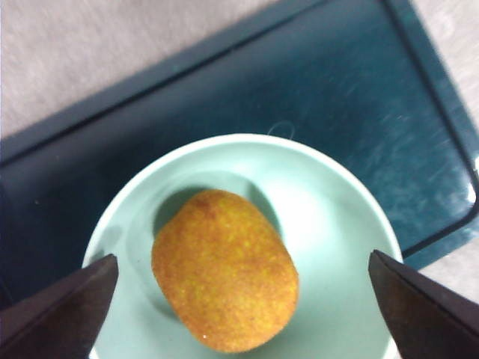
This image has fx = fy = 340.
Distance of the fruit from the lens?

14.2 cm

What gripper opening do I need for the fruit?

5.7 cm

Ranking the dark tray and the pale teal bowl by distance from the camera, which comes out farther?

the dark tray

